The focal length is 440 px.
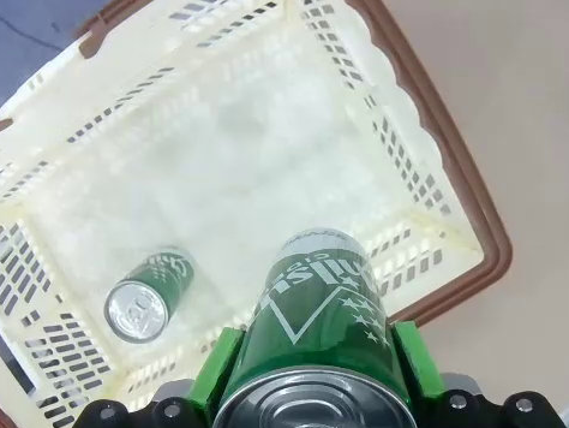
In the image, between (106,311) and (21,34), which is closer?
(106,311)

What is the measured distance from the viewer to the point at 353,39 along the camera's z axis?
0.850 feet

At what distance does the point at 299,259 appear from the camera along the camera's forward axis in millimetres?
165

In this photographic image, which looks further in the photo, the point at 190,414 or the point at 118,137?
the point at 118,137

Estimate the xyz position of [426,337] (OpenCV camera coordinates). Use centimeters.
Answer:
(15.7, 13.6, 45.2)

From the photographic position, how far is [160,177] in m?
0.429

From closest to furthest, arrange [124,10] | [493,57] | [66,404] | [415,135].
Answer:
[124,10]
[415,135]
[66,404]
[493,57]

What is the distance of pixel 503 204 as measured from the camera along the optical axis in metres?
0.430

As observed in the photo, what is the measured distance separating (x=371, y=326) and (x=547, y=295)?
437 mm

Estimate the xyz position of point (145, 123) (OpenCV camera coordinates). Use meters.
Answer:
(-0.140, -0.092, 0.421)

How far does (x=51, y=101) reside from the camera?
262 mm

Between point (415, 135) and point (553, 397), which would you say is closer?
point (415, 135)

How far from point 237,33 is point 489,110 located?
0.267m

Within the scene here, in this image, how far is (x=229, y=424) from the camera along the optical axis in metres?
0.100

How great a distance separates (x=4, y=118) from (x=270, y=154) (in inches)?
9.96

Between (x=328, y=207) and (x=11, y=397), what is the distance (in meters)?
0.339

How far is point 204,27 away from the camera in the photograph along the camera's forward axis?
314mm

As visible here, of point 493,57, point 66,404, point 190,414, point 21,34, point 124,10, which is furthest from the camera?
point 21,34

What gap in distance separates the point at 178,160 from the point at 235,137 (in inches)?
2.46

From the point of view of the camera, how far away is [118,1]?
21.4cm

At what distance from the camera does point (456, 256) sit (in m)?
0.267

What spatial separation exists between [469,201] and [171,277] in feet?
0.791

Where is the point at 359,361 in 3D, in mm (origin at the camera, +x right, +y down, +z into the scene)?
(18, 35, 100)
